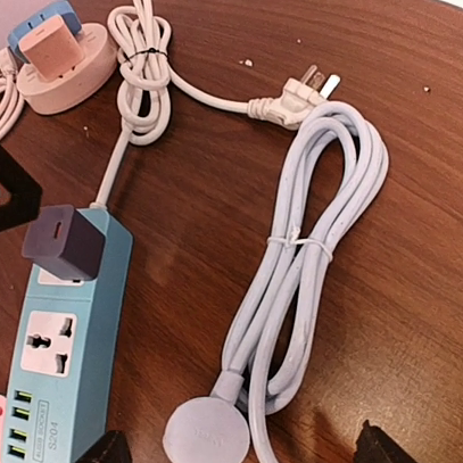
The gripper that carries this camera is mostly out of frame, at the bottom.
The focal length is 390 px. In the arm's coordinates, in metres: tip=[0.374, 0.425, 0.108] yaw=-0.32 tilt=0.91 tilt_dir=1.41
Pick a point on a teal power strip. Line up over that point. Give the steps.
Teal power strip: at (57, 395)
Going straight down, the gripper lands at: (282, 441)
Gap right in the image ≈ -0.107 m
Gap up in the image ≈ 0.019 m
Image right, in the arm's axes = (cos(yaw), sin(yaw)) = (cos(-0.32), sin(-0.32)) = (0.949, -0.315)
Image up, in the arm's axes = (-sin(yaw), cos(yaw)) = (0.315, 0.949)
Move = gap right × image right + gap up × image up = -0.107 × (0.949, -0.315) + 0.019 × (0.315, 0.949) = (-0.096, 0.052) m
Target = tip + move = (0.374, 0.425) + (-0.096, 0.052) = (0.278, 0.477) m
Length of the move = √((-0.096)² + 0.052²) = 0.109 m
Lined up already (within 0.02 m)? 0.109 ≥ 0.02, so no
